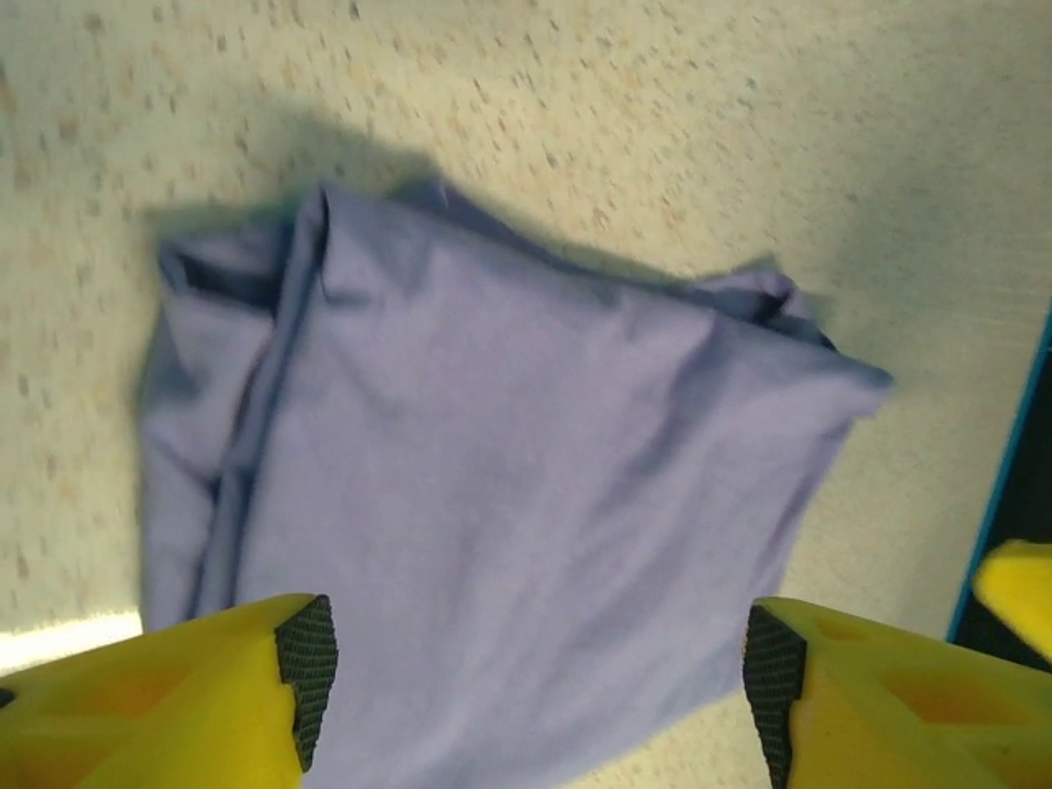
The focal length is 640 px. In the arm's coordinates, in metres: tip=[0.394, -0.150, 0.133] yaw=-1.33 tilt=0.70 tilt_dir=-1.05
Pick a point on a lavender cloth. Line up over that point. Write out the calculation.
Lavender cloth: pixel (543, 469)
Spot straight below the gripper: (305, 443)
Error right in the image ~ 0.086 m
Error up in the image ~ -0.034 m
Image right, in the arm's axes = (cos(yaw), sin(yaw)) = (cos(-1.33), sin(-1.33)) = (0.238, -0.971)
Image up, in the arm's axes = (-sin(yaw), cos(yaw)) = (0.971, 0.238)
Move = error right * image right + error up * image up = 0.086 * (0.238, -0.971) + (-0.034) * (0.971, 0.238) = (-0.013, -0.092) m
Target = tip + move = (0.394, -0.150) + (-0.013, -0.092) = (0.381, -0.242) m
Length of the move = sqrt((-0.013)**2 + (-0.092)**2) = 0.093 m
Lined up already (within 0.02 m)? 0.093 >= 0.02, so no
